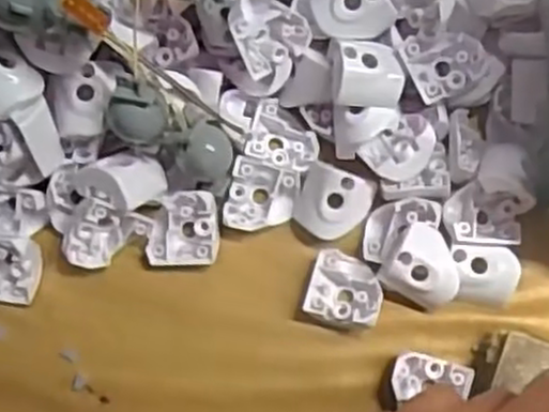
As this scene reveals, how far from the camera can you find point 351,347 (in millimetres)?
354

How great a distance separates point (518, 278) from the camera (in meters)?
0.35

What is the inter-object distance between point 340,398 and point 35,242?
154 millimetres

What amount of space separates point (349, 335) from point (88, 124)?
0.476 ft

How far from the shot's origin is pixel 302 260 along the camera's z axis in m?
0.37

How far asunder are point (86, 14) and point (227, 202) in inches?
4.26

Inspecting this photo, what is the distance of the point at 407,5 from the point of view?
362mm

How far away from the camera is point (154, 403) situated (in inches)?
13.76

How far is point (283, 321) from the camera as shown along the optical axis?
35.5 centimetres

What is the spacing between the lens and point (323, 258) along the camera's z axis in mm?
361

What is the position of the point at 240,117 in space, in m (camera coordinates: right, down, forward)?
(-0.015, -0.040, 0.374)

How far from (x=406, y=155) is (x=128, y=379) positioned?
0.15m

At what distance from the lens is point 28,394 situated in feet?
1.18

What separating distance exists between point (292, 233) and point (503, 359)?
0.355 feet

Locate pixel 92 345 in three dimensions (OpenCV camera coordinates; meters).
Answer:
(-0.079, 0.061, 0.364)

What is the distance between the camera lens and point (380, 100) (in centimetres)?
35.8

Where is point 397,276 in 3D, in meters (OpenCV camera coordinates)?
(0.052, 0.030, 0.344)

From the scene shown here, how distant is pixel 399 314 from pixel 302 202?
0.217ft
